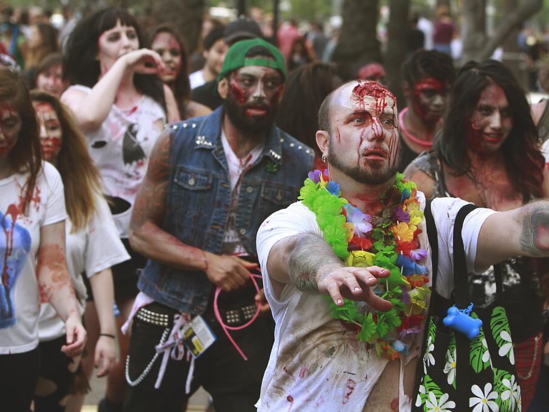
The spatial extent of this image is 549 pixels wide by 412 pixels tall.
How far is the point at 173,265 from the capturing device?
4695 millimetres

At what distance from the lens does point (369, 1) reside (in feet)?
40.7

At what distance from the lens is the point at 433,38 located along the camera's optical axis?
64.8ft

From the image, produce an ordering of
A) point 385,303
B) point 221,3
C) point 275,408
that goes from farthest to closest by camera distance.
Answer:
point 221,3, point 275,408, point 385,303

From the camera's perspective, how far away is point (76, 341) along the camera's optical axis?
4.45 m

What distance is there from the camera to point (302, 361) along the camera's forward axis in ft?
10.6

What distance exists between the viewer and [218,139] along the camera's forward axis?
191 inches

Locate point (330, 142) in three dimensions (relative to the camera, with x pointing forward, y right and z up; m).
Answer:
(3.45, 0.19, 0.22)

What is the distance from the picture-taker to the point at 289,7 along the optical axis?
5868cm

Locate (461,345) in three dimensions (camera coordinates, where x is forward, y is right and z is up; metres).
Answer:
(3.13, 0.59, -0.44)

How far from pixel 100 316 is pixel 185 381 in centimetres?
57

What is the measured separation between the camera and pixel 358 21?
12402 millimetres

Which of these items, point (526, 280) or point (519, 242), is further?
point (526, 280)

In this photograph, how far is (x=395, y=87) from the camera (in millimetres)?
10958

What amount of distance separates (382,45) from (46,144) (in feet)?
46.8

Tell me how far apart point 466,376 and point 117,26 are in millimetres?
4060

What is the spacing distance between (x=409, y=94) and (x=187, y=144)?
215 cm

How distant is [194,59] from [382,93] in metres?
7.77

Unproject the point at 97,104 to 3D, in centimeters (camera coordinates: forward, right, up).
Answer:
(579, -102, 58)

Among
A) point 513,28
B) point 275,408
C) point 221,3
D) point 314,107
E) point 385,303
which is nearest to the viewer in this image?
point 385,303

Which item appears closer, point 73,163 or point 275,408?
point 275,408

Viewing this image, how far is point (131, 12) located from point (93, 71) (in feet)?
1.84

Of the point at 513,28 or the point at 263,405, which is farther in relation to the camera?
the point at 513,28
